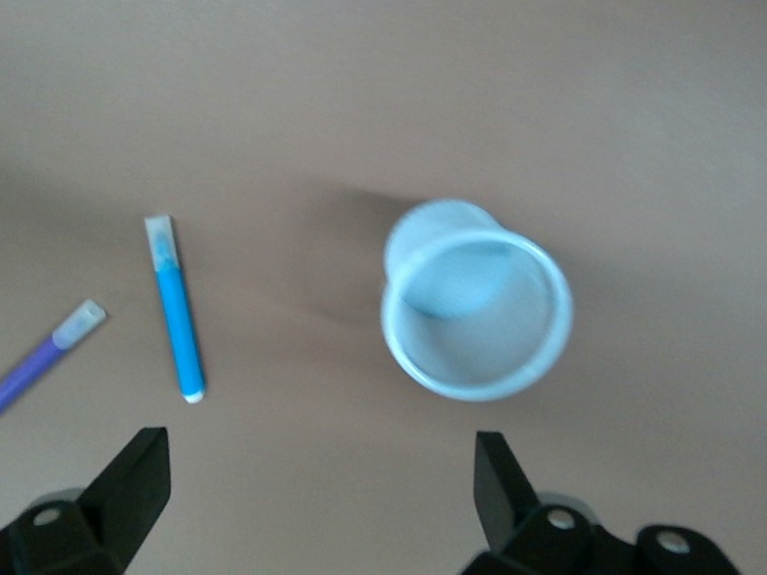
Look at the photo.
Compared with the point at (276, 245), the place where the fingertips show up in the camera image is lower.
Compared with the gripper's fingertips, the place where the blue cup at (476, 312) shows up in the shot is higher.
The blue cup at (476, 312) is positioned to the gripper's right.
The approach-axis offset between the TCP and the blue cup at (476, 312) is 187 millimeters.
